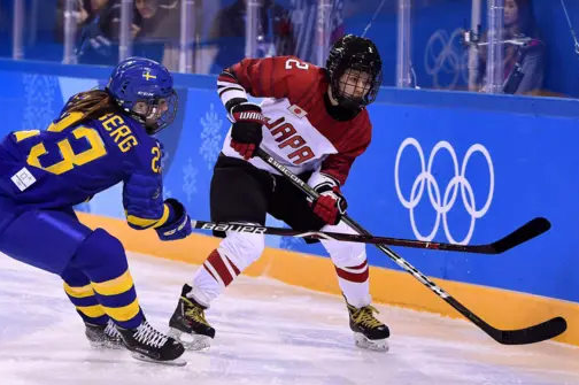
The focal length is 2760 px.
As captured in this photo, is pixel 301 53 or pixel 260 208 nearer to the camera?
pixel 260 208

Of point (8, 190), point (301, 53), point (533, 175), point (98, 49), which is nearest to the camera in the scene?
point (8, 190)

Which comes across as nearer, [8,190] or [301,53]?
[8,190]

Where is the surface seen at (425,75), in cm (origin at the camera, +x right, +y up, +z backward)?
(53, 46, -1081)

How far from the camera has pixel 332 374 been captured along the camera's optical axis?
26.0ft

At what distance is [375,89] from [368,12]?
3.20 metres

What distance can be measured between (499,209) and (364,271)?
979 millimetres

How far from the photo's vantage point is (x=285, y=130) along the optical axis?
28.4 ft

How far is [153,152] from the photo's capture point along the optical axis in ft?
25.0

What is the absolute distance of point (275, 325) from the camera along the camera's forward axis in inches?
369

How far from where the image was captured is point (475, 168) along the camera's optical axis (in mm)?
9860

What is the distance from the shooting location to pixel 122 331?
7.84 metres

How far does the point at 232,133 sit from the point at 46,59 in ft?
21.7

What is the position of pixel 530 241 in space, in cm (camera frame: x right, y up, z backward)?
(82, -17, -941)

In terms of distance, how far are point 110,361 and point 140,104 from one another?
77 cm

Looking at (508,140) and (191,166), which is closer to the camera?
(508,140)

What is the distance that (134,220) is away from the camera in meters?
7.62

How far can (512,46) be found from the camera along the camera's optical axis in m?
10.2

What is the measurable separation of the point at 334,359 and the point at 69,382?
1261 mm

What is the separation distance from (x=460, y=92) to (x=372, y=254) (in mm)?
859

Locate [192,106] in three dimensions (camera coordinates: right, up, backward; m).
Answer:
(-0.44, 0.39, -12.47)

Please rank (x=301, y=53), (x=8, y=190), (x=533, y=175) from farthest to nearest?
(x=301, y=53), (x=533, y=175), (x=8, y=190)

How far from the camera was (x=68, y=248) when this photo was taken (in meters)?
7.48
